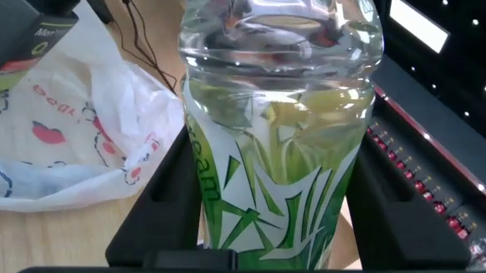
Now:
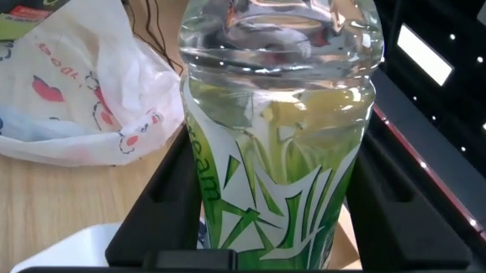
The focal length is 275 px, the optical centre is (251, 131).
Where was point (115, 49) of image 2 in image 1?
[107, 76]
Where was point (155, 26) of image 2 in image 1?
[143, 41]
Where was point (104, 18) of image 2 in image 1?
[92, 47]
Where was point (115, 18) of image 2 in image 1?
[103, 45]
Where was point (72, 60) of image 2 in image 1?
[67, 96]
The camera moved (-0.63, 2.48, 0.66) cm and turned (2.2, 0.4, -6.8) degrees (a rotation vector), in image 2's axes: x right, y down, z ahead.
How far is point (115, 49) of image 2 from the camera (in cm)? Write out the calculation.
Match in image 1: (107, 76)
Lens distortion: small
Corrected for the turn = (107, 76) rotated by (-2.2, -0.4, 6.8) degrees = (113, 70)
Disparity in y = 70 - 49 = 21 px
Pixels from centre = 70 - 131 = -61 px
Depth = (focal length * move down - pixels from centre * move ahead) / disparity = (275 * 2.48 - (-61) * 0.66) / 21 = (682 - (-40.26)) / 21 = 722.26 / 21 = 34.4 cm
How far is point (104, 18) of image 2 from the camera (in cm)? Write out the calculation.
Match in image 1: (92, 47)
Lens distortion: small
Corrected for the turn = (92, 47) rotated by (-2.2, -0.4, 6.8) degrees = (102, 40)
Disparity in y = 40 - 18 = 22 px
Pixels from centre = 40 - 131 = -91 px
Depth = (focal length * move down - pixels from centre * move ahead) / disparity = (275 * 2.48 - (-91) * 0.66) / 22 = (682 - (-60.06)) / 22 = 742.06 / 22 = 33.7 cm
